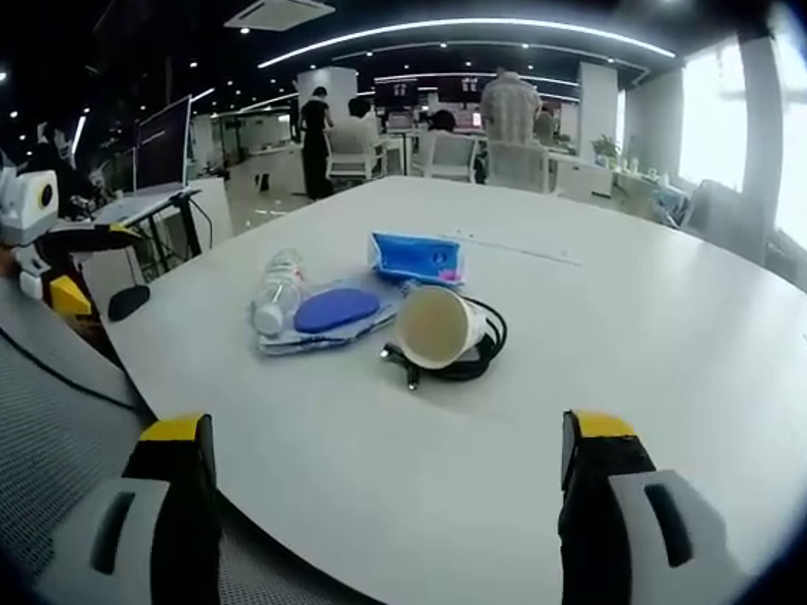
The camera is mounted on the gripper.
Please say whether the curved light strip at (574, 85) appears left or right of the blue tissue packet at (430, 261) in the photo.
A. left
B. right
B
Which horizontal direction in the frame leads the bottle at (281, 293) to the paper cup?
A. left
B. right
B
Considering only width, is the paper cup narrow enough to pass between fingers opened to 30 millimetres?
A. Yes
B. No
B
If the robot picked up the blue tissue packet and carried it over to the curved light strip, would it move up or down in the image?
A. down
B. up
B
Down or up: in the picture, where is the bottle compared with the curved light strip?
A. down
B. up
A
If the paper cup were pushed to the blue tissue packet, would it move closer to the viewer or farther from the viewer?
A. farther
B. closer
A
Look at the curved light strip. Is the bottle farther from the camera than that, or closer?
A. farther
B. closer
B
